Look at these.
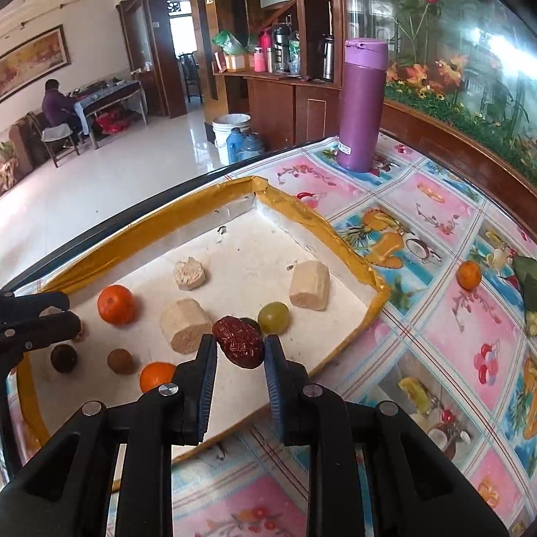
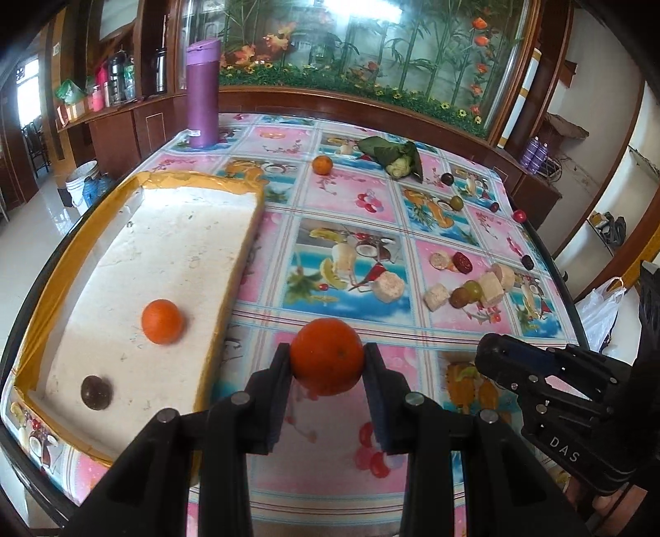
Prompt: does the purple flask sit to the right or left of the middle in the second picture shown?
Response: left

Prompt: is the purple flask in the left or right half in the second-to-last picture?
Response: right

